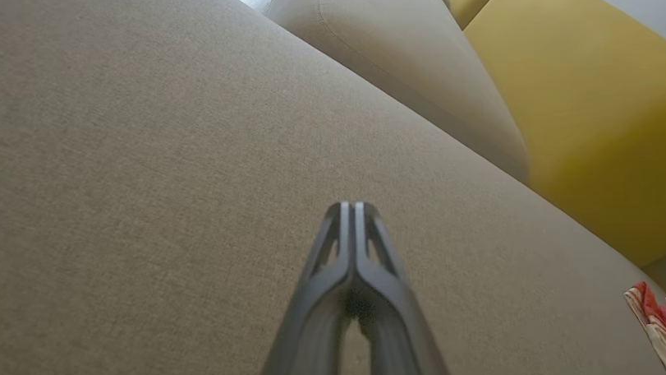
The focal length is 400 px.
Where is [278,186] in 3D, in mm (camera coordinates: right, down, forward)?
(-32, -1, 241)

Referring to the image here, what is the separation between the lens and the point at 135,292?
0.545ft

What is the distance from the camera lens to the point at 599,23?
88.9 centimetres

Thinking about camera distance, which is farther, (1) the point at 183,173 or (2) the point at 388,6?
(2) the point at 388,6

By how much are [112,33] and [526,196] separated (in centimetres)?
45.9

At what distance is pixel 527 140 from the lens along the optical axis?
0.879 m

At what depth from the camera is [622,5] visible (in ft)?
4.095

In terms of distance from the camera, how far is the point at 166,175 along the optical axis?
0.204 meters

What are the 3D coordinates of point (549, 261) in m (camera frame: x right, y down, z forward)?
(0.213, 0.073, 0.395)

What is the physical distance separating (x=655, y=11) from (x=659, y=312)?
1143 millimetres

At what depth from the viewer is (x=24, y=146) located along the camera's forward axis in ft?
0.575

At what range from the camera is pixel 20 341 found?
0.138 meters

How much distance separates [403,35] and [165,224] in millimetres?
642

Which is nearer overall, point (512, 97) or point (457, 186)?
point (457, 186)

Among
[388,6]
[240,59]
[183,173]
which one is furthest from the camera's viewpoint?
[388,6]

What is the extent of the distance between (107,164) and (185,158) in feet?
0.124

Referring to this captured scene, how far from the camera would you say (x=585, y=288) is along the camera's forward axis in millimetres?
401

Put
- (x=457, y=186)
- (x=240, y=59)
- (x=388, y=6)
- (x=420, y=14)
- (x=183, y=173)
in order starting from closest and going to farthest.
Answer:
(x=183, y=173)
(x=240, y=59)
(x=457, y=186)
(x=388, y=6)
(x=420, y=14)

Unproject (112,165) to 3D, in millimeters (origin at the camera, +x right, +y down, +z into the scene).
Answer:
(-104, -10, 192)

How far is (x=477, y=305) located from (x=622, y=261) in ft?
1.399

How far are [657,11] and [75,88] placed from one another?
152.0cm

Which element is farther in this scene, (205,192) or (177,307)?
(205,192)

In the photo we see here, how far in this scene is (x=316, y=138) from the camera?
29.4 centimetres
